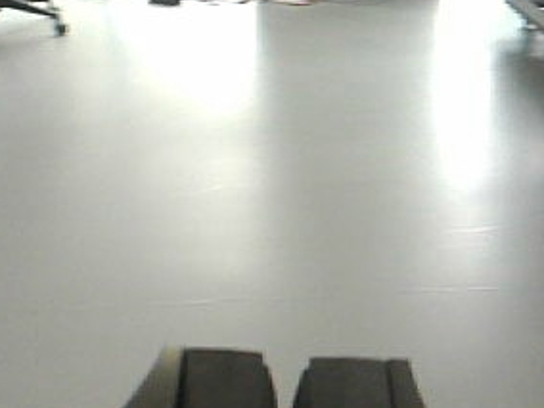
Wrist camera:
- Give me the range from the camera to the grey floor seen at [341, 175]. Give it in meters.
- 2.67 meters.
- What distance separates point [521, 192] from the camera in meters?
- The depth is 2.53 meters.
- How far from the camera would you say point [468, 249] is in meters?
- Roughly 2.24 meters from the viewpoint.
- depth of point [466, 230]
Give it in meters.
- 2.33 meters.
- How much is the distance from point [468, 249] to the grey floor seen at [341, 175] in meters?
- 0.54 meters or so.
